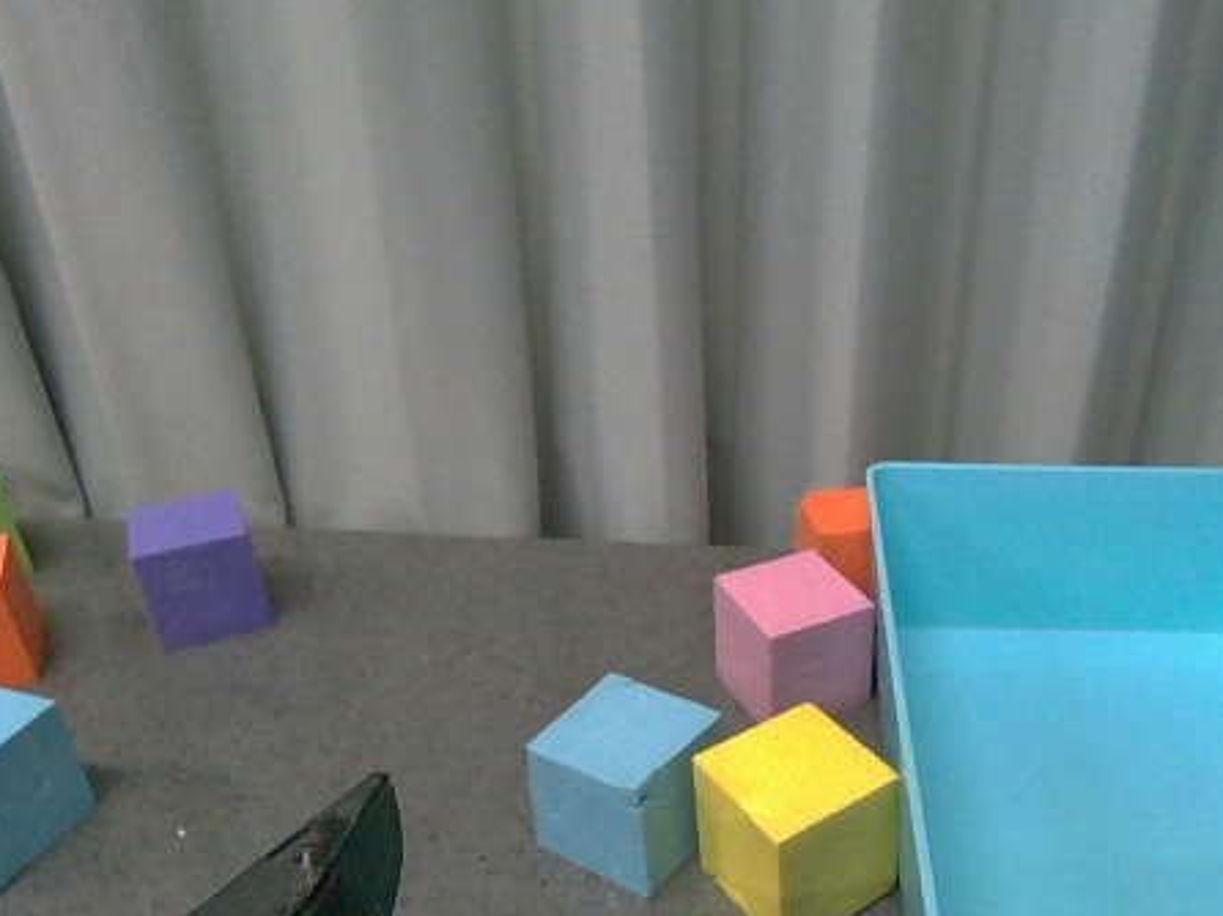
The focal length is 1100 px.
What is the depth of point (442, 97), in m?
0.582
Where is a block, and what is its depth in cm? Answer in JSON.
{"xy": [610, 766], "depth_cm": 43.6}
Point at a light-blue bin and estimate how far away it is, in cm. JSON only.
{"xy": [1128, 654], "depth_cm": 60.2}
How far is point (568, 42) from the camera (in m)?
0.584
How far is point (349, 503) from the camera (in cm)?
73.7
